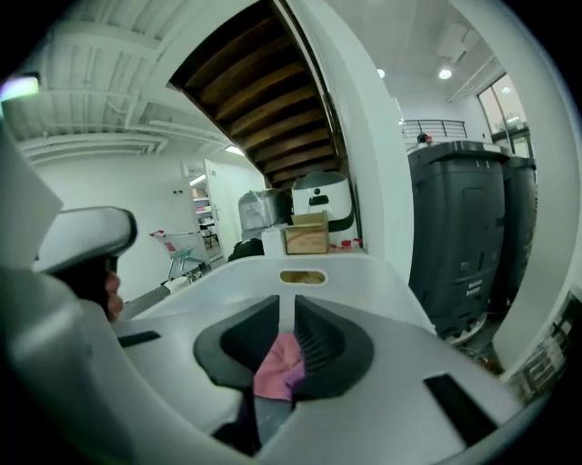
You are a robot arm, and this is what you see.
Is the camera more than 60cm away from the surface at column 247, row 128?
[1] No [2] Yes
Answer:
[2]
